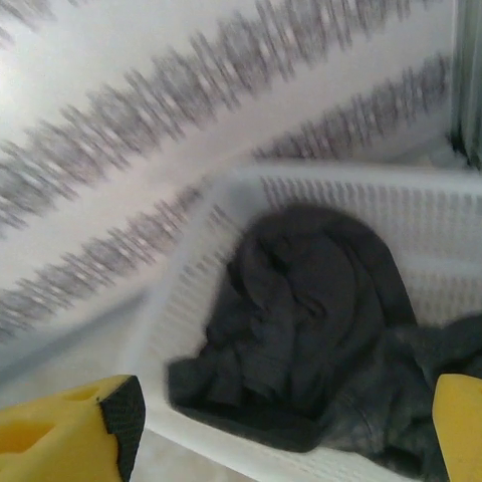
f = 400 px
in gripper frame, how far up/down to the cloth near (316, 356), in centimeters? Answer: 16.4 cm down
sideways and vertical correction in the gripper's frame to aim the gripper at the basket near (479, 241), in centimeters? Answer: 18.0 cm right, 8.3 cm down
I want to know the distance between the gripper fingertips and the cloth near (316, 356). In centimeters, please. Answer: roughly 25.8 cm
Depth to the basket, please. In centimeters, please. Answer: roughly 36.5 cm
